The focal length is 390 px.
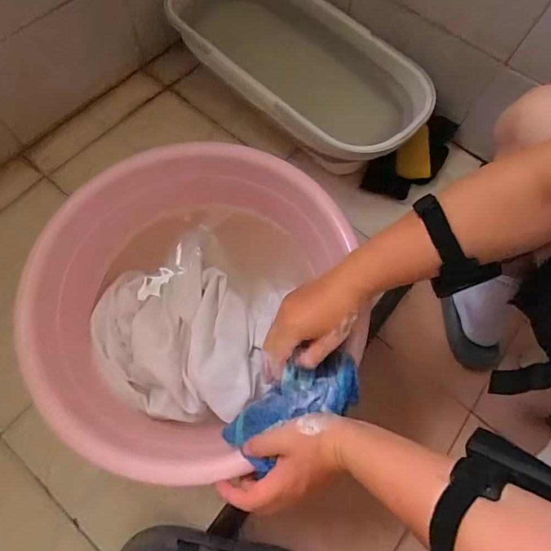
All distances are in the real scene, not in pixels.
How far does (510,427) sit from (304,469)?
0.454 m

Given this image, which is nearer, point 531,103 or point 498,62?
point 531,103

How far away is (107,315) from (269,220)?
27.6 cm

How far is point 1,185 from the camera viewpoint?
69.6cm

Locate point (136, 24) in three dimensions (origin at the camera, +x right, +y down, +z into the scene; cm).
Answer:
(-26.6, -48.4, 70.7)

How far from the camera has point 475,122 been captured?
28.88 inches

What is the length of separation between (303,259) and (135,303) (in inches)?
10.38

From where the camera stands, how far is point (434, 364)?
72.1 centimetres

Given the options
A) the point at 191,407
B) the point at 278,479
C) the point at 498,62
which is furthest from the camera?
the point at 498,62

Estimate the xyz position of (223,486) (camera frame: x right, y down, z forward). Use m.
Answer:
(-0.051, 0.209, 0.422)

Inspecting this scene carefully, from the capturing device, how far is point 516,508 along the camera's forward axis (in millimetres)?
287

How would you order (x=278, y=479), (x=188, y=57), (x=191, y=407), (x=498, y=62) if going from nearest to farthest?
(x=278, y=479), (x=191, y=407), (x=498, y=62), (x=188, y=57)

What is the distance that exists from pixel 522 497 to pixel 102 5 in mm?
879

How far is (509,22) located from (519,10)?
0.021 meters

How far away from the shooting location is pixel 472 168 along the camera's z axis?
0.789 m

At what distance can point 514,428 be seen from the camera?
66.2 centimetres

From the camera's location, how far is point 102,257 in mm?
614

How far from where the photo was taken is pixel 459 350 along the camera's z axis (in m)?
0.709

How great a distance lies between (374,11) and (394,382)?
65.7cm

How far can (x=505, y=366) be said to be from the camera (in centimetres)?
68.6

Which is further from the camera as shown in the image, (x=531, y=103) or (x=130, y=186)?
(x=130, y=186)

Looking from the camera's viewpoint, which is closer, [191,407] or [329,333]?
[329,333]

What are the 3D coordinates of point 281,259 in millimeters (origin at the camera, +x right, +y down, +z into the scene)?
(11, -30, 661)
